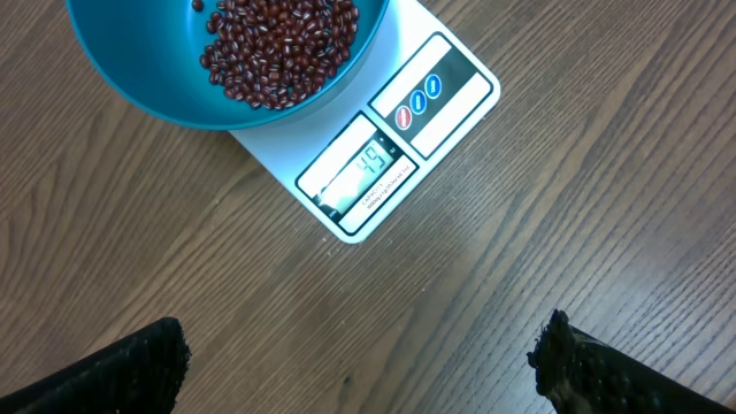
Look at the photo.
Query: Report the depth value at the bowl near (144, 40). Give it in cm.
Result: About 22.2 centimetres.
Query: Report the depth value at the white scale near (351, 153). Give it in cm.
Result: About 25.4 centimetres.
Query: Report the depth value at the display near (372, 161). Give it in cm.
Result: About 25.4 centimetres.
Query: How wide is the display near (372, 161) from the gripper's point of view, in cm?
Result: roughly 2.1 centimetres
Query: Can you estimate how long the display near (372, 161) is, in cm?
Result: Roughly 5.4 centimetres at its longest.
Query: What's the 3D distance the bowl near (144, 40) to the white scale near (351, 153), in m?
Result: About 0.142 metres.
